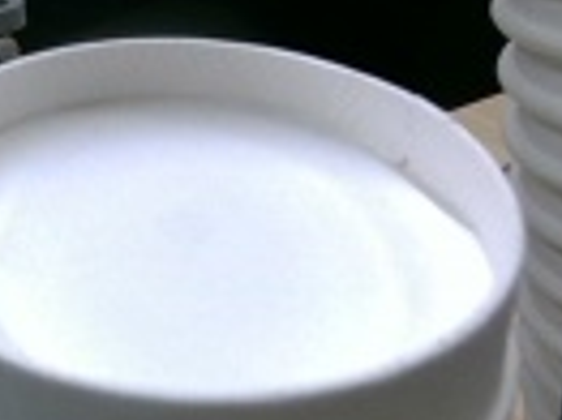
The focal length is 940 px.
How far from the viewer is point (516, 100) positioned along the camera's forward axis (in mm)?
186

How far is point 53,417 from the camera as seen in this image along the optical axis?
73 mm

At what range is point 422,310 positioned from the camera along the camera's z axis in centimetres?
8.9

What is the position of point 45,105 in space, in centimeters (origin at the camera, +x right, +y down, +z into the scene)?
(-2.7, -1.2, 10.5)

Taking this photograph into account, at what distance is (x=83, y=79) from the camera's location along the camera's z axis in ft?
0.350

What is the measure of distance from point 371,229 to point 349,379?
25 mm

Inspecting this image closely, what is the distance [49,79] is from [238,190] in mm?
26

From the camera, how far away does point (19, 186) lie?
96mm

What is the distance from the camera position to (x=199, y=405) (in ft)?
0.234

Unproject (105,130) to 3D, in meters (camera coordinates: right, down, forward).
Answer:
(-0.020, -0.009, 0.105)

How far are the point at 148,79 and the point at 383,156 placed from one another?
0.028 m

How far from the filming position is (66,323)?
82mm

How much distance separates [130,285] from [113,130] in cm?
2.5

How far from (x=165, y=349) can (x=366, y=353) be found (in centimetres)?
1.8

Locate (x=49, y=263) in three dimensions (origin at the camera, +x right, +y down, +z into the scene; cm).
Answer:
(-2.2, 0.5, 8.8)

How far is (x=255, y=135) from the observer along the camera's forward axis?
0.355ft

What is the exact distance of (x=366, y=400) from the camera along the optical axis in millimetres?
77

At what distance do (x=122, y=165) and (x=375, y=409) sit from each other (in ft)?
0.132
